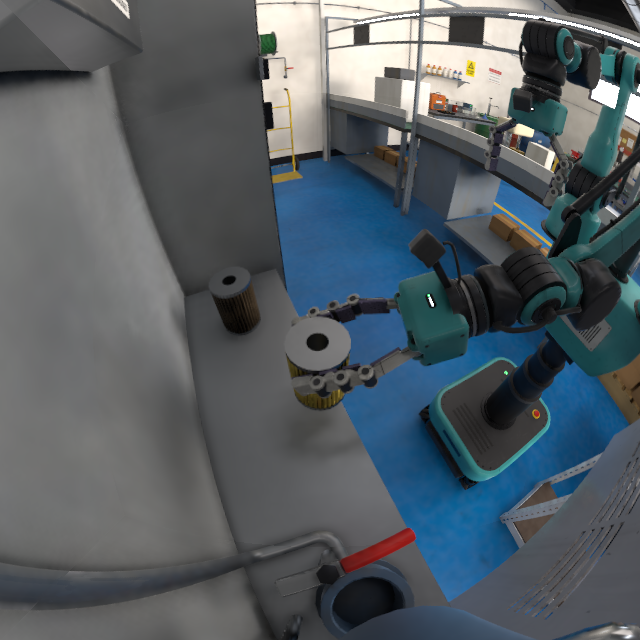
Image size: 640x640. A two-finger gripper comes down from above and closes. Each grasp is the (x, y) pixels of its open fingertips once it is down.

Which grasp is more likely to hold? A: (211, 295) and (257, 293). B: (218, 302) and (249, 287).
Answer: A

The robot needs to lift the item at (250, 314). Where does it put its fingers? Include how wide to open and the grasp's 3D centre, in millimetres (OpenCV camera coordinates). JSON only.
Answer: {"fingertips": [[208, 302], [258, 285]], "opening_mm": 90, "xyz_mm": [-144, -43, 467]}

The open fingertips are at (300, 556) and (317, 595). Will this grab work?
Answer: Yes

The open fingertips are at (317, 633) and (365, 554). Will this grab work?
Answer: No

